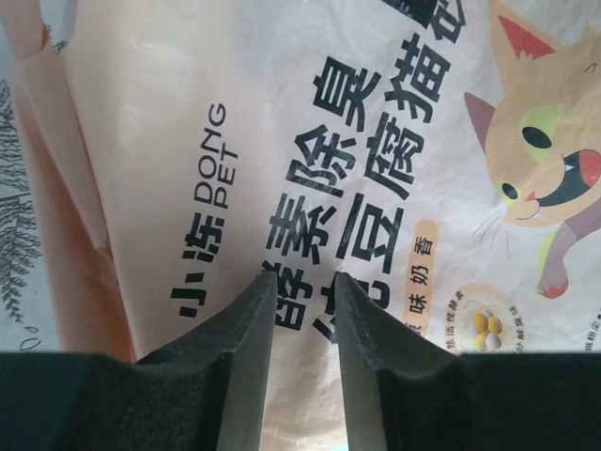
Looking through the camera, point (39, 115) is about 11.5 cm away.
Seen from the camera, point (458, 316) lies at a depth of 16.9 cm.
From where the picture was taken, point (385, 93) is about 15.3 cm away.
Along the camera's viewing axis, point (142, 426) is 4.0 cm out.
Out of point (461, 173) and point (183, 81), the one further from the camera is point (461, 173).
Looking through the camera, point (177, 137) is about 12.9 cm away.
Point (177, 137) and point (458, 316) are 13.2 cm apart.
As the crow flies, point (461, 173) to point (385, 93) is 4.7 cm.
